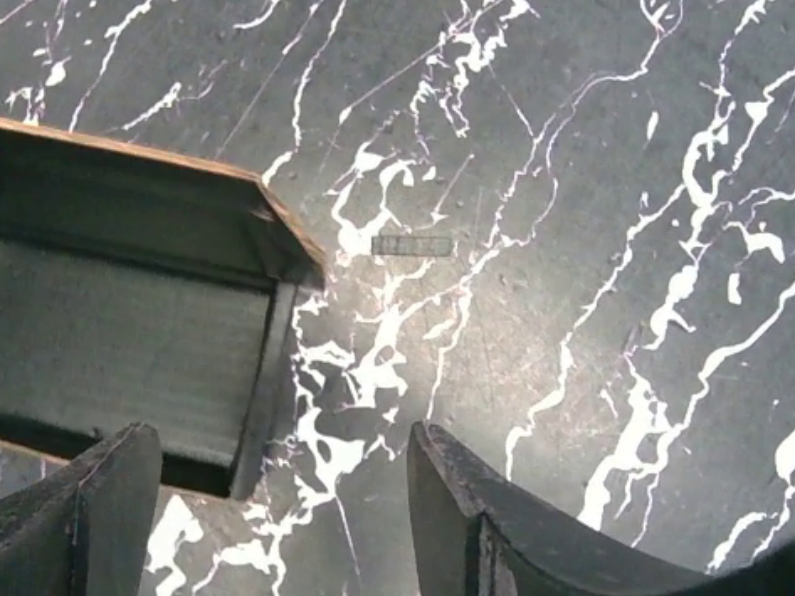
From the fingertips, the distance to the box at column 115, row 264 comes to 6 inches.
